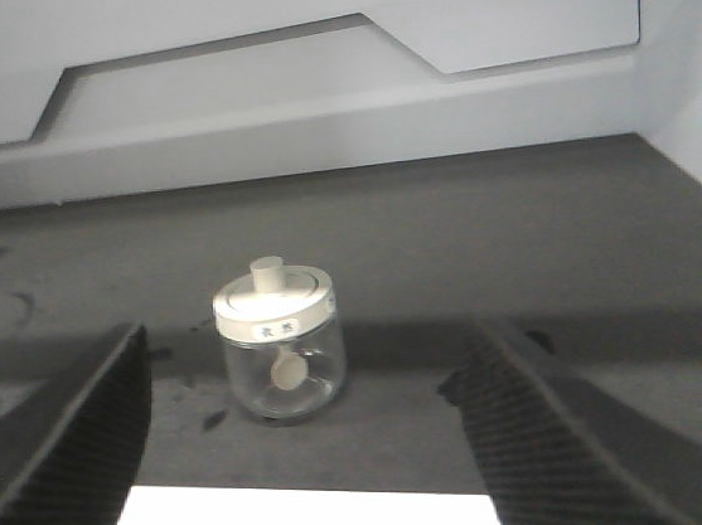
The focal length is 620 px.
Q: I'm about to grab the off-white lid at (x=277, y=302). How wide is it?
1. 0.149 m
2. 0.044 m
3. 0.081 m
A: 3
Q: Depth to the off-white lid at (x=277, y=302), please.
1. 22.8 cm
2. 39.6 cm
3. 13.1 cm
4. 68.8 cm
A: 2
